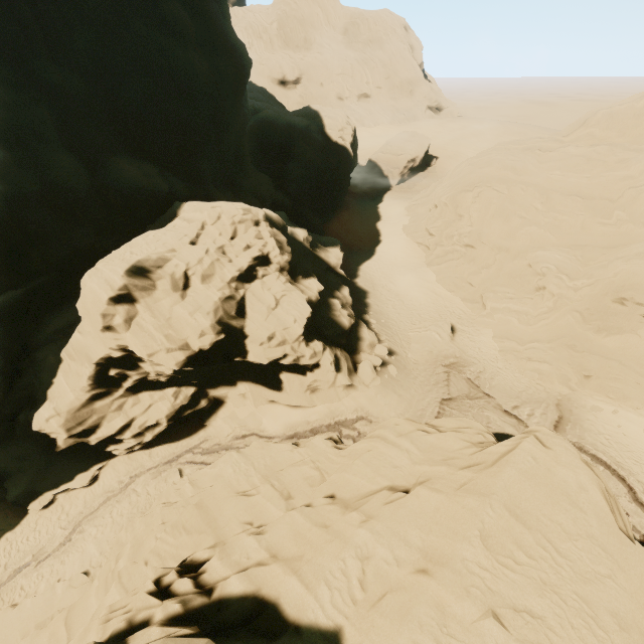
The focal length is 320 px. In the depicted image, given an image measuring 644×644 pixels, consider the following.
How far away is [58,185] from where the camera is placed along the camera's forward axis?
19.3m

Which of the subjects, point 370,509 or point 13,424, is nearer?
point 370,509

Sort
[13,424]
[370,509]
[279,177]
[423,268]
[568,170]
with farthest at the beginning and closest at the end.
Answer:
[279,177] > [423,268] > [568,170] > [13,424] > [370,509]

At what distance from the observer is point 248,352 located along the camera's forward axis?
1734 centimetres

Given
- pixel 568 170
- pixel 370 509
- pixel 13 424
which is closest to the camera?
pixel 370 509

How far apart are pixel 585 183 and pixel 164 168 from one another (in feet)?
109

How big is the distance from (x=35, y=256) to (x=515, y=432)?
30.0m

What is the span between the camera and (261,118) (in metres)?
39.1

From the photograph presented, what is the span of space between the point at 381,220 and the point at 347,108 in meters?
41.8

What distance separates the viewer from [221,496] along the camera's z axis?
1064 cm

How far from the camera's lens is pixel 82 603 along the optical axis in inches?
441

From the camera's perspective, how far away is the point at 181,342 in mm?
15039

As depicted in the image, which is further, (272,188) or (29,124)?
(272,188)

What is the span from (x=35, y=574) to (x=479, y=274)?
118 feet

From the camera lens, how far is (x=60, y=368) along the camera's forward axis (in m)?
17.2

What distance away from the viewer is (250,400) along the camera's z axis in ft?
70.8

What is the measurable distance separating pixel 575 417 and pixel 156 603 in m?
24.4

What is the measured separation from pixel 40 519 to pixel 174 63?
31304 mm

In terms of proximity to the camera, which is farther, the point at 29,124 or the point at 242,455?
the point at 29,124

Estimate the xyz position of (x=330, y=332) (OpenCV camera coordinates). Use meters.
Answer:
(0.57, 0.71, 21.61)

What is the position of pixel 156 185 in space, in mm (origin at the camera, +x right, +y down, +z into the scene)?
(-12089, -9957, 23516)

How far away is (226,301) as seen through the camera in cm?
1711

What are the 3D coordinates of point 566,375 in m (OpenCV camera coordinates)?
(16.81, 3.71, 22.19)
